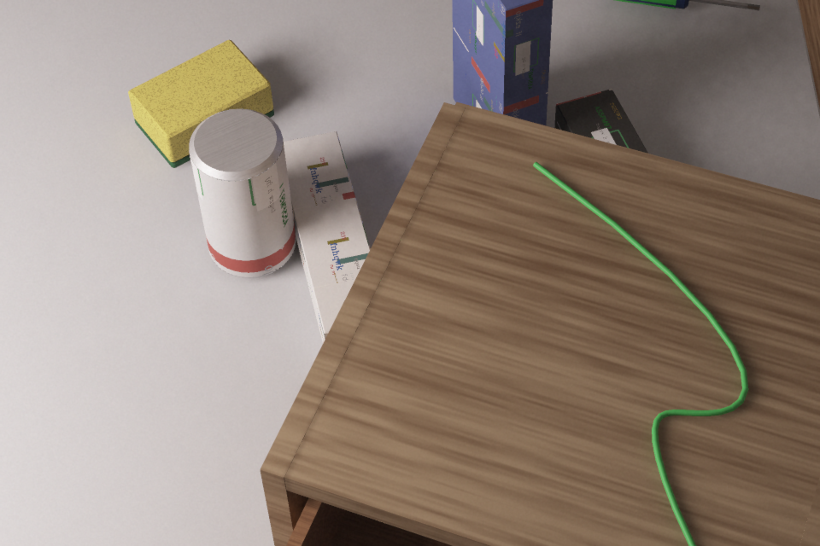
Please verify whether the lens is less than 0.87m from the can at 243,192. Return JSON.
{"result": false}
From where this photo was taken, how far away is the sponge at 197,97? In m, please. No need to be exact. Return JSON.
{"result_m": 1.4}
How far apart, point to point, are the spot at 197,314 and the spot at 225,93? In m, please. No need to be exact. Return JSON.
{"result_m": 0.2}
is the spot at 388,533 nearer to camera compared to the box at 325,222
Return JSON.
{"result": true}
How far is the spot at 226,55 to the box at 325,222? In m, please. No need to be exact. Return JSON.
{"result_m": 0.2}
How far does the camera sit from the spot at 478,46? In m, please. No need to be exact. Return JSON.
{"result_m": 1.3}
